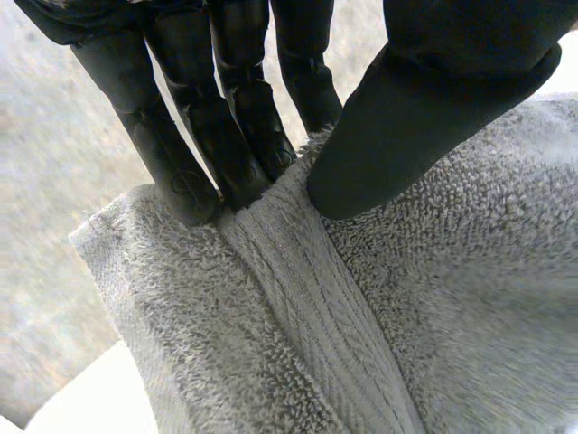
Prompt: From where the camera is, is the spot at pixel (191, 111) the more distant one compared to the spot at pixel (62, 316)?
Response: no

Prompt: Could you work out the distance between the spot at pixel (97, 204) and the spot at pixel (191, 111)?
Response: ~23.1 in

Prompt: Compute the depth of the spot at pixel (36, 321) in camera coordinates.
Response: ~23.8 in

